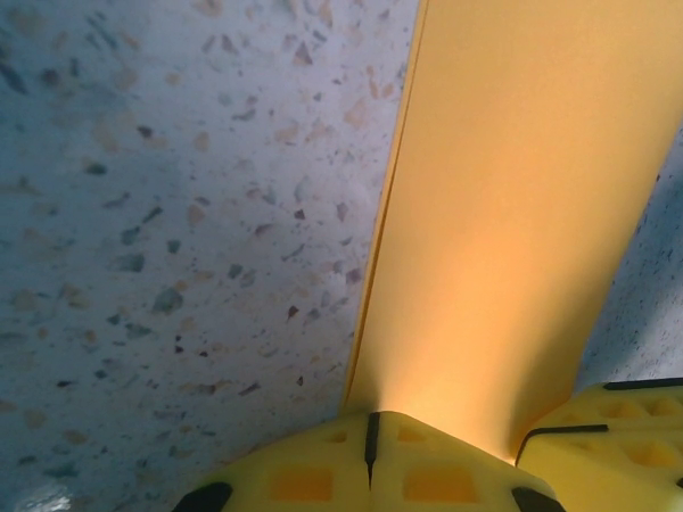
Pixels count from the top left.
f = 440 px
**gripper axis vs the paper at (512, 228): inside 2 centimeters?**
no

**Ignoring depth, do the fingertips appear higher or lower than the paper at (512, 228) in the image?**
lower

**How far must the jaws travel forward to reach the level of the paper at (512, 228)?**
approx. 2.3 centimeters

